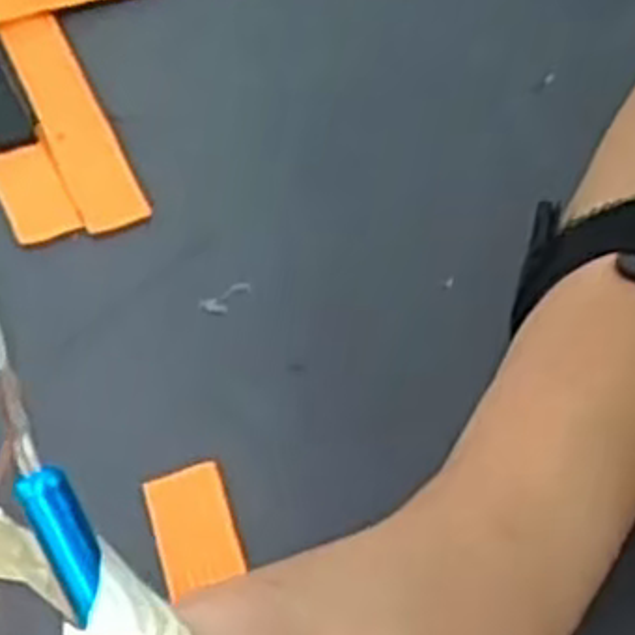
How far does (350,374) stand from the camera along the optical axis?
37.3 cm

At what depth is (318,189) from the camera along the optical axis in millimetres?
427

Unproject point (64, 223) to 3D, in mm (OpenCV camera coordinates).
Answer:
(-80, -30, 417)

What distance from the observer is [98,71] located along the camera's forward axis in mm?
463

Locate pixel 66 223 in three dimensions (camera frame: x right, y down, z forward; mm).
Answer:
(-80, -30, 418)

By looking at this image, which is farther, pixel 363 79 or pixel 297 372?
pixel 363 79

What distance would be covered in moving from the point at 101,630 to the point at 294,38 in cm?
30.0

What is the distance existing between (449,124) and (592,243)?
5.07 inches

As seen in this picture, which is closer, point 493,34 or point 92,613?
point 92,613

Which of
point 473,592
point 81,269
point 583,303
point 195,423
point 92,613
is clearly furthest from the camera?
point 81,269

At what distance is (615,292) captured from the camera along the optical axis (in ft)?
0.991

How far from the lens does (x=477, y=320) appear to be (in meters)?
0.379

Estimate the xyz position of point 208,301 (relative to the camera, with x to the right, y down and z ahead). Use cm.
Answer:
(-3.3, -0.5, 39.2)

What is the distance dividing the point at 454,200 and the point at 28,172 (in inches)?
5.48

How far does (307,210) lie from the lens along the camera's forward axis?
1.373 feet

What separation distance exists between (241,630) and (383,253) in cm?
18.6

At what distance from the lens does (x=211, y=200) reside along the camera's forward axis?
419 millimetres

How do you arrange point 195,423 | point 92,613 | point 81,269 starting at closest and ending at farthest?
point 92,613, point 195,423, point 81,269

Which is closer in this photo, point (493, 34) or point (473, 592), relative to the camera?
point (473, 592)

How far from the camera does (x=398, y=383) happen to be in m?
0.372

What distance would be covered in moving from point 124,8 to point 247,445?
20.6 centimetres

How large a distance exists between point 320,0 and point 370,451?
0.197m

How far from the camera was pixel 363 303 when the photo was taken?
389 mm
